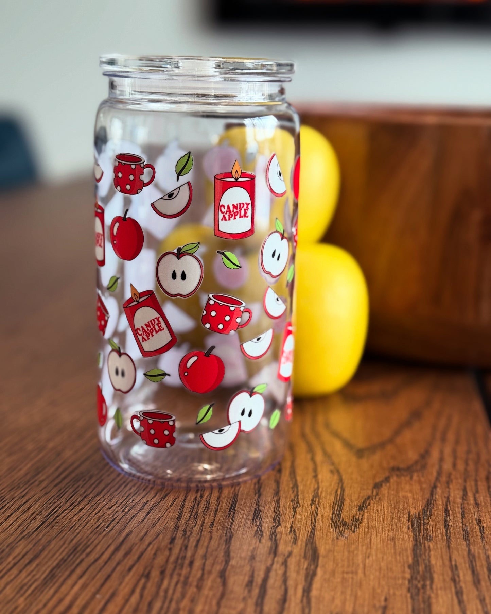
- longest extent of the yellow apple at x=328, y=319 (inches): 2.5
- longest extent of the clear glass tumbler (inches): 6.1
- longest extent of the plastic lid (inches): 2.6
